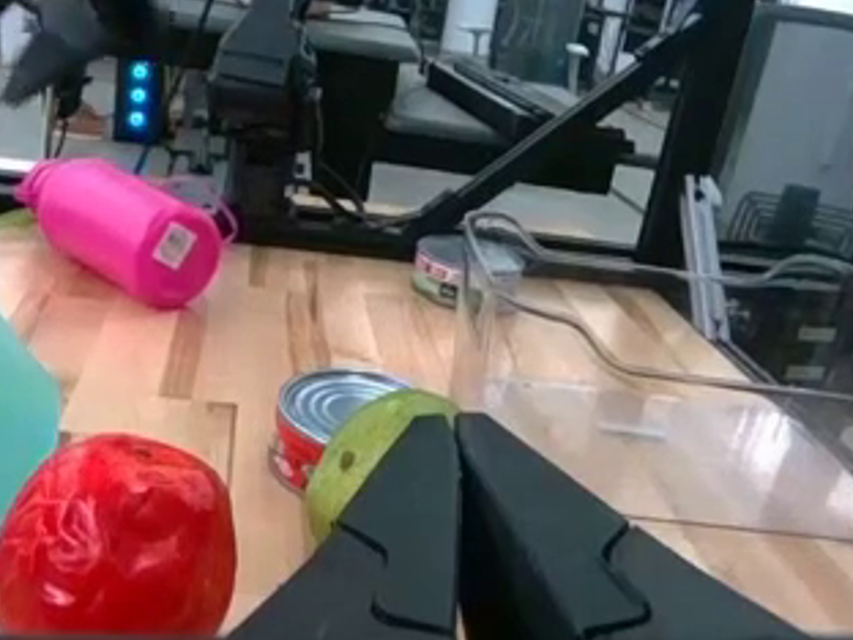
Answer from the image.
Judging by the image, how wide do you think the pink bottle is? 6.9 centimeters
How far back from the lens is the can at (326, 395)? 44.5 centimeters
Looking at this photo, what's the depth of the pink bottle? 58.9 centimeters
please estimate depth for the apple at (113, 562) 26.9 centimeters
